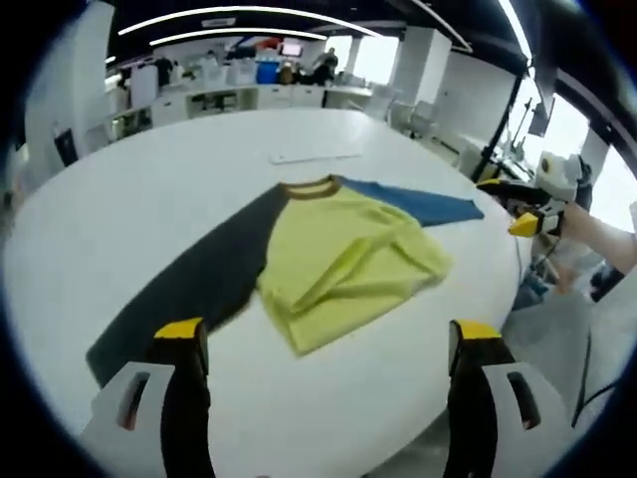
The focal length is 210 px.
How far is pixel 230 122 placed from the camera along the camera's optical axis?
690mm

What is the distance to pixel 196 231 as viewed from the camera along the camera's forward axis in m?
0.294

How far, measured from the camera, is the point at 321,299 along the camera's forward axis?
0.253 m

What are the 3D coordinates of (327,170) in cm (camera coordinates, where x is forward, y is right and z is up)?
(50.0, 0.3, 15.3)

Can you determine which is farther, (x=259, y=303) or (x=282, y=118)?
(x=282, y=118)

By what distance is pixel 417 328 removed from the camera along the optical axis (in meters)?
0.243

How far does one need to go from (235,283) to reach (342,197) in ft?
0.865

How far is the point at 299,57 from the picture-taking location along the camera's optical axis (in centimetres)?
375.4

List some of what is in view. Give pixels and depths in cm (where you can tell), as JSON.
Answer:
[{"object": "blue sleeve", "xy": [418, 202], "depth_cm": 46.9}, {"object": "brown collar", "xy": [309, 188], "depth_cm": 42.1}, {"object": "white round table", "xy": [119, 209]}, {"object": "thin white strip", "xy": [314, 156], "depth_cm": 54.5}, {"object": "dark grey sleeve", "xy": [189, 289], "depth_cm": 22.3}]

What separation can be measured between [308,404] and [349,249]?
0.678ft

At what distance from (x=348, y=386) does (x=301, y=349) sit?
2.67 inches

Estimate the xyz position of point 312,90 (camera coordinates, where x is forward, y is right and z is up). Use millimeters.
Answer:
(2053, -173, 1673)

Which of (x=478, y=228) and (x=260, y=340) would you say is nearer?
(x=260, y=340)

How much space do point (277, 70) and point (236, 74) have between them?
478 millimetres

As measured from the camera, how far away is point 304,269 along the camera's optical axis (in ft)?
0.922

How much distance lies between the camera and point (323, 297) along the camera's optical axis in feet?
0.840

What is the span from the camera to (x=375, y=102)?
2.142m

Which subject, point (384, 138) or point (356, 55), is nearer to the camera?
point (384, 138)
